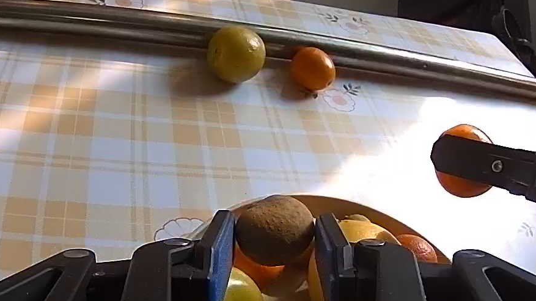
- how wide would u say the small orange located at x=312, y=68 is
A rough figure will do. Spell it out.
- Four centimetres.
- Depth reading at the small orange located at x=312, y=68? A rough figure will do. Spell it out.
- Thirty-nine centimetres.
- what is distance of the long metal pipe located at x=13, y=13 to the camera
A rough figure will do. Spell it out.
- Thirty-three centimetres.
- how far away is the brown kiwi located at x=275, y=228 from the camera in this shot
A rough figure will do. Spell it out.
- Fourteen centimetres.
